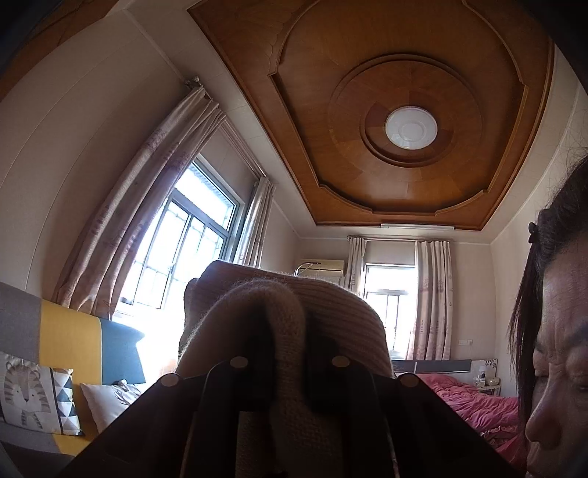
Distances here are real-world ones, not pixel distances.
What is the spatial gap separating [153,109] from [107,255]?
1.11 m

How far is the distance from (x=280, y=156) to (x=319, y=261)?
74.07 inches

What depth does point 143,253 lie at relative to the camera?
1.43 m

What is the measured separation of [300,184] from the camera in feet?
9.20

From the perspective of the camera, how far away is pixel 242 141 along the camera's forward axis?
211.2cm

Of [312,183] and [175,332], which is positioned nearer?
[175,332]

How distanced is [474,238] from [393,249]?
149.3 centimetres

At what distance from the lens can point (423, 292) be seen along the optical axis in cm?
290.9

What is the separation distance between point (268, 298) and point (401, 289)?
358.8cm

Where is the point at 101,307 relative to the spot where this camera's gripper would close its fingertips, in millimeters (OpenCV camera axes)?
(-1058, 249, 797)

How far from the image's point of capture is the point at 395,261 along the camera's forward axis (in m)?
3.33

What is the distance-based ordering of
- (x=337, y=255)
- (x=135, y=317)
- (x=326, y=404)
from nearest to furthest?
(x=326, y=404) → (x=135, y=317) → (x=337, y=255)

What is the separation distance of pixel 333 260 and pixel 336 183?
129.5cm

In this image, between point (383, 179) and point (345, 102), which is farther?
point (383, 179)

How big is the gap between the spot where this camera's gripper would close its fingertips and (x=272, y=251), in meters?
3.01

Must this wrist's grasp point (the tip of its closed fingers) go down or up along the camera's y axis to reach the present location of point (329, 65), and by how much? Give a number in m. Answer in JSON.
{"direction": "up", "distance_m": 1.571}

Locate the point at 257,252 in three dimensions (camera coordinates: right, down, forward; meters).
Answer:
(-0.331, -0.041, 2.370)

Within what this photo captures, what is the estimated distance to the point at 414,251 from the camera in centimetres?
324.8

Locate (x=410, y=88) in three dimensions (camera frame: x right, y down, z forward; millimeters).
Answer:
(1006, -1393, 1288)

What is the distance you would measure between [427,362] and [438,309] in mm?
799

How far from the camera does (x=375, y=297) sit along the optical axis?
3296mm

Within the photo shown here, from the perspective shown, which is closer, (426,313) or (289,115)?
(289,115)

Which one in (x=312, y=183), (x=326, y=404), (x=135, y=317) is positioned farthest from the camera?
(x=312, y=183)

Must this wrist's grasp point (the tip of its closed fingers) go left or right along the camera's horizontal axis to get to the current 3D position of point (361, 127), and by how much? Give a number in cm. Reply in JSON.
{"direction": "right", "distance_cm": 70.1}

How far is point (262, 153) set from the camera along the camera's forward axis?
7.490ft

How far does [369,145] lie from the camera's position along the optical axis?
6.751 feet

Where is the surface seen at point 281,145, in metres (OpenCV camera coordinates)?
(-0.086, -1.200, 2.229)
